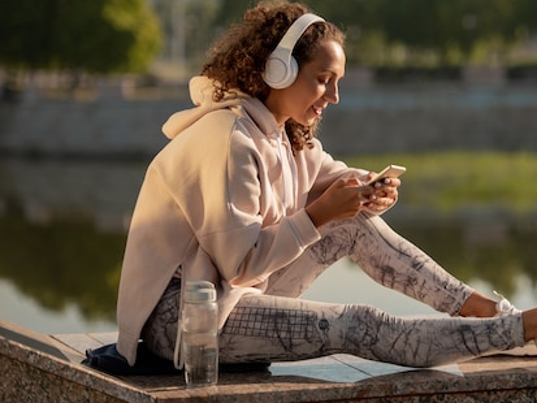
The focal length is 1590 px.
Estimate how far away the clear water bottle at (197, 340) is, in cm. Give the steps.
Opposite edges: (198, 281), (201, 386)
Real size: about 21.0 cm
Size in pixels = sqrt((201 - 198)^2 + (386 - 281)^2) = 105 px
Depth = focal length * real size / size in pixels = 1590 * 21.0 / 105 = 318.0 cm
